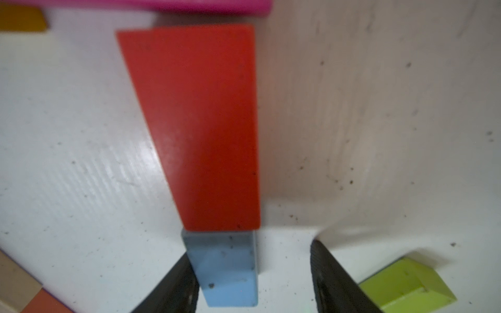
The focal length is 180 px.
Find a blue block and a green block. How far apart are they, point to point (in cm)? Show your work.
Blue block: pixel (221, 252), depth ≈ 7.3 cm
Green block: pixel (407, 288), depth ≈ 9.5 cm
Offset in the image plane ≈ 10.1 cm
Depth offset = 9.5 − 7.3 = 2.2 cm
Distance = √(offset in the image plane² + depth offset²) = √(10.1² + 2.2²) = 10.3 cm
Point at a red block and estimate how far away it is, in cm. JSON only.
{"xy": [201, 166], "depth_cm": 5.5}
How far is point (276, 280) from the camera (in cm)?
11.6
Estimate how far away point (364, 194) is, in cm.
8.3
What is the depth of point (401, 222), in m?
0.093
